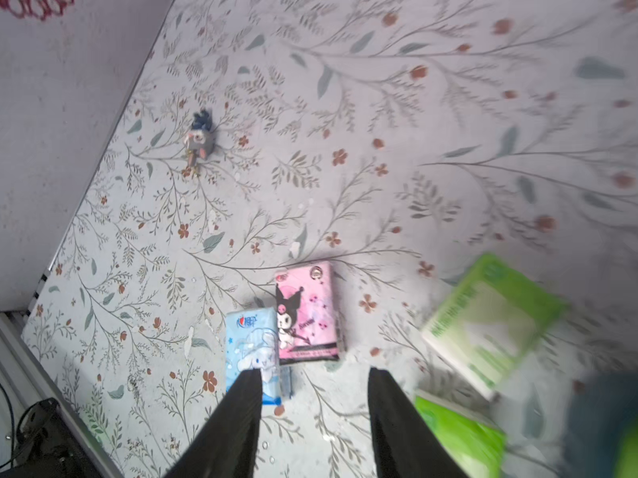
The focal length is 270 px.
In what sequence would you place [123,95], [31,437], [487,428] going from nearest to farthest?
[487,428] → [31,437] → [123,95]

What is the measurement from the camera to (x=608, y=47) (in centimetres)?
20.7

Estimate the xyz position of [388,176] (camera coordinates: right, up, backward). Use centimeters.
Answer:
(6.4, 5.5, -24.9)

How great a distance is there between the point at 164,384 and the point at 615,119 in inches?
17.99

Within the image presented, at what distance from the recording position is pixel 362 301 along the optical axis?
23.5 cm

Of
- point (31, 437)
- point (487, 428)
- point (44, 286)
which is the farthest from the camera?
point (44, 286)

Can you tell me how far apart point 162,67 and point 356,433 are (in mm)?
525

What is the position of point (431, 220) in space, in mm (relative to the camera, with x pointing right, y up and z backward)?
(95, 15, -228)

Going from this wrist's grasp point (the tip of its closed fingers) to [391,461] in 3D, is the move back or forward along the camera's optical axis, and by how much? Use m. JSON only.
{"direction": "back", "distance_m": 0.020}

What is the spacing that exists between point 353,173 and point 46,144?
1.714ft

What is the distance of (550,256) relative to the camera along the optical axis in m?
0.194

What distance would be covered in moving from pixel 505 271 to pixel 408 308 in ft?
0.237

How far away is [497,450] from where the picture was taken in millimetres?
162

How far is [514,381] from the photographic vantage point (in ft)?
0.615

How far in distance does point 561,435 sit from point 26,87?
0.720m

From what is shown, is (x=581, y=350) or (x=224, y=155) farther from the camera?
(x=224, y=155)

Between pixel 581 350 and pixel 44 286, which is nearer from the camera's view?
pixel 581 350

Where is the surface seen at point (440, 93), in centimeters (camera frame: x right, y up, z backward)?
(11.1, 12.5, -24.7)

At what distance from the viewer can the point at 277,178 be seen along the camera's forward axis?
294mm

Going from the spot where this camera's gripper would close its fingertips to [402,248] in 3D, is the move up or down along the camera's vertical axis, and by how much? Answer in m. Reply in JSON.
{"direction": "up", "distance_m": 0.041}

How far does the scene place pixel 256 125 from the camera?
12.62 inches

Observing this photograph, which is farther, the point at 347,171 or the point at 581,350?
the point at 347,171

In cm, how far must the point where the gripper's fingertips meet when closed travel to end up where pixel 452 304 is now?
12.8

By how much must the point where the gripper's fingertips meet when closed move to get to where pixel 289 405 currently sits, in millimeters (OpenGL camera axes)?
(-25, -88, -143)

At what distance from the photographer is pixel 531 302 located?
6.70 inches

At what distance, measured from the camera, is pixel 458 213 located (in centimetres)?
22.1

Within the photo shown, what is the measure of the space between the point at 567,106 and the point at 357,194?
0.567 feet
